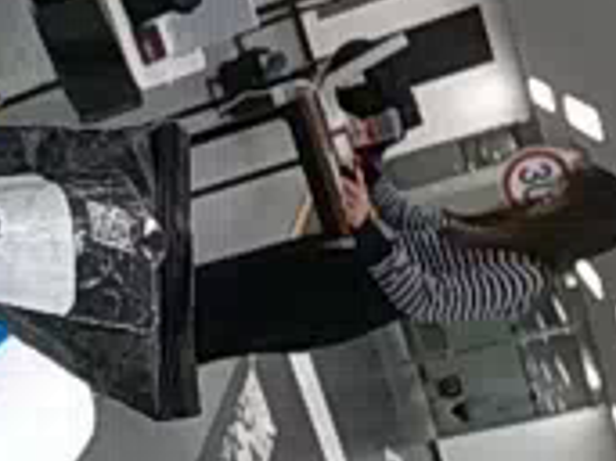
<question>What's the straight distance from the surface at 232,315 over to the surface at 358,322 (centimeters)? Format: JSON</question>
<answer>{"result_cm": 32}</answer>
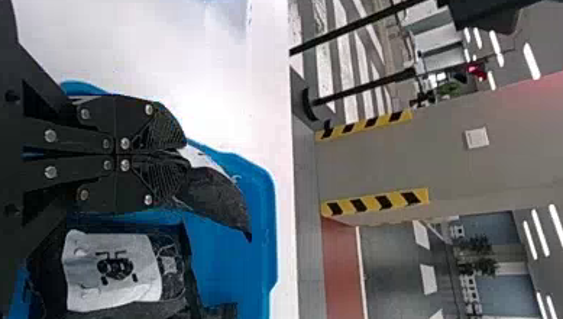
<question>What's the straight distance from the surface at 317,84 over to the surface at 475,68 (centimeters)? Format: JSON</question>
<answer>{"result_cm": 556}</answer>
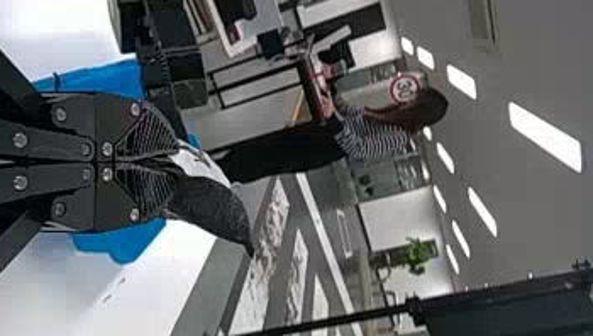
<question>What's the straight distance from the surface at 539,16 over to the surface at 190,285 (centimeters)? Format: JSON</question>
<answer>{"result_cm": 352}</answer>
